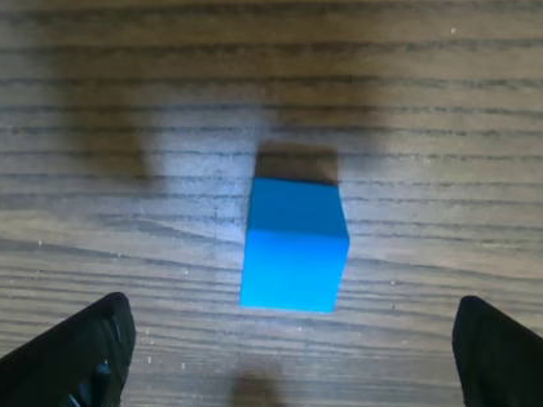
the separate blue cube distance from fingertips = 17 mm.
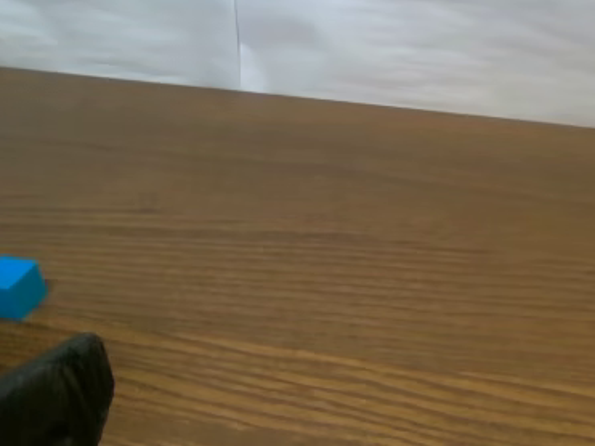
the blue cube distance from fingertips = 303 mm.
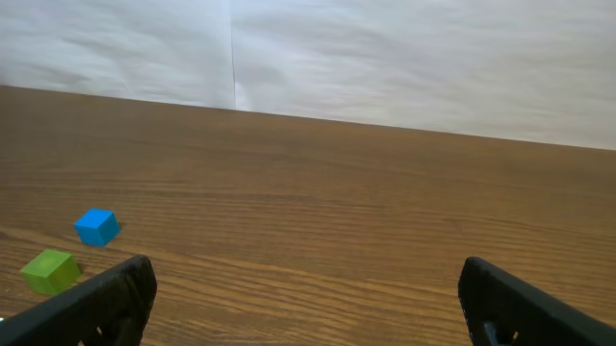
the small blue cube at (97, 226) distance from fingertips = 302 mm.
